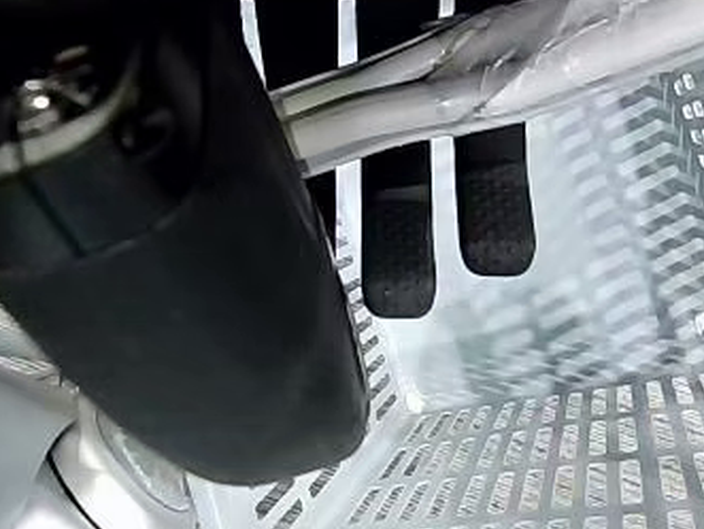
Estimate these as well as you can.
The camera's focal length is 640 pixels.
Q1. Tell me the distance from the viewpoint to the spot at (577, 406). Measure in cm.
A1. 41.0

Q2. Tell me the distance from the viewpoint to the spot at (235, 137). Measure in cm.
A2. 6.0

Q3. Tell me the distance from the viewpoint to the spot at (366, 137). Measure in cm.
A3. 8.3

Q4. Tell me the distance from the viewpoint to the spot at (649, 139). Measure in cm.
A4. 37.2

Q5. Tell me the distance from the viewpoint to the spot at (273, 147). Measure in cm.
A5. 6.7

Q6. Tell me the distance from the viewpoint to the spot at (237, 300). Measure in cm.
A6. 6.9

